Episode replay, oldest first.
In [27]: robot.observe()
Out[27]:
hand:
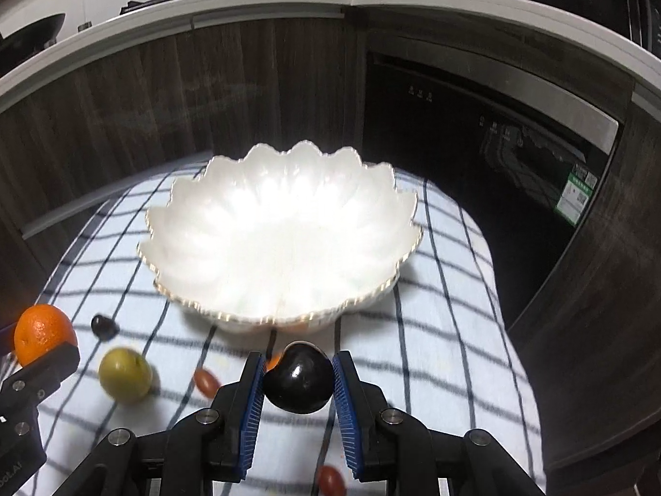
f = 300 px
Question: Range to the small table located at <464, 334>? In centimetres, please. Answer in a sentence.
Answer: Its depth is about 24.4 cm.

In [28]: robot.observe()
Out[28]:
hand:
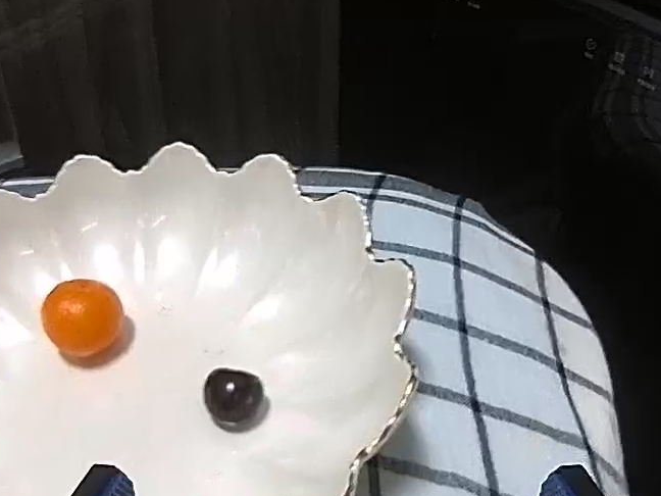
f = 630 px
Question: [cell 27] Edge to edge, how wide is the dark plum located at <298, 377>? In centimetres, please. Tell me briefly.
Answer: roughly 2.6 cm

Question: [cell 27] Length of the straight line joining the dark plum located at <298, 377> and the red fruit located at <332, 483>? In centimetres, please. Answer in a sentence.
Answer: They're about 11.6 cm apart.

